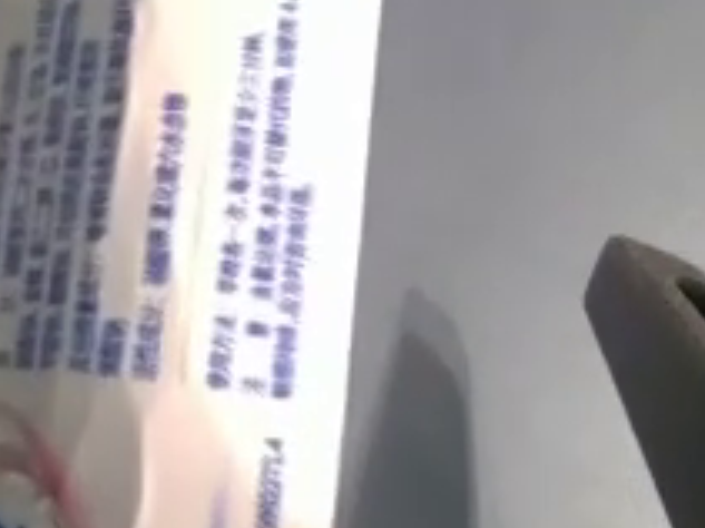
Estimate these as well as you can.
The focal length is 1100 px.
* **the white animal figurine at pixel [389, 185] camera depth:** not in this picture
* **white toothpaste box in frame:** 1
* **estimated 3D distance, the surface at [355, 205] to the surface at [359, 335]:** 54 mm
